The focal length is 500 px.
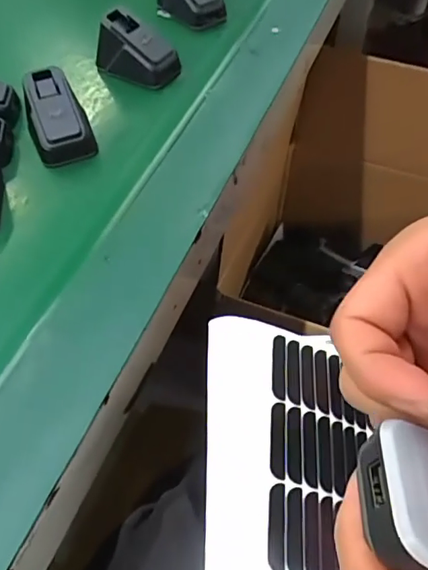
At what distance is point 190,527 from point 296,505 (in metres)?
0.058

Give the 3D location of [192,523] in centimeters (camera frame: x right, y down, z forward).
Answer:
(-1.1, 12.0, 24.8)

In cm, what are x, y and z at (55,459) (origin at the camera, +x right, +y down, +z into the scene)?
(-7.7, 8.5, 24.1)

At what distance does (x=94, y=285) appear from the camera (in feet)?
0.984

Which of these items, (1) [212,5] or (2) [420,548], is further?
(1) [212,5]

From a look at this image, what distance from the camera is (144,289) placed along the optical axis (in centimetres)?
29.8

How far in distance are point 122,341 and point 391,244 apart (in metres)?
0.158

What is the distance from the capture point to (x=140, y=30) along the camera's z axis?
414 mm

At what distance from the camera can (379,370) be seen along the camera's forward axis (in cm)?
15.5

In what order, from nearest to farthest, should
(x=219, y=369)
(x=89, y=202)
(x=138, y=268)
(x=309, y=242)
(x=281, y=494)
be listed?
(x=281, y=494), (x=219, y=369), (x=138, y=268), (x=89, y=202), (x=309, y=242)

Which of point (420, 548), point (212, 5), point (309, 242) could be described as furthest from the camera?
point (309, 242)

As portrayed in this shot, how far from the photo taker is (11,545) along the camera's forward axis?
8.61 inches

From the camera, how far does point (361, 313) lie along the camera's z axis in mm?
169

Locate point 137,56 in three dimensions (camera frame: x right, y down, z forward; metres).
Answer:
(-0.063, -0.187, 0.418)

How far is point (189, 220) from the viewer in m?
0.331

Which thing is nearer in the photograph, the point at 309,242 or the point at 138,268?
the point at 138,268

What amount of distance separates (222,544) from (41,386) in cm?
12.3

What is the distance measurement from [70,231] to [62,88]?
0.120 metres

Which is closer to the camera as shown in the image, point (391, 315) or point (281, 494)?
point (391, 315)

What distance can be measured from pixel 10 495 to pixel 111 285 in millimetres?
125

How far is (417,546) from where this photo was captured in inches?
4.91

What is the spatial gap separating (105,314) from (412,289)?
0.583 feet

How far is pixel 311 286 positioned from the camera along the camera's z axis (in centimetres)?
92.1
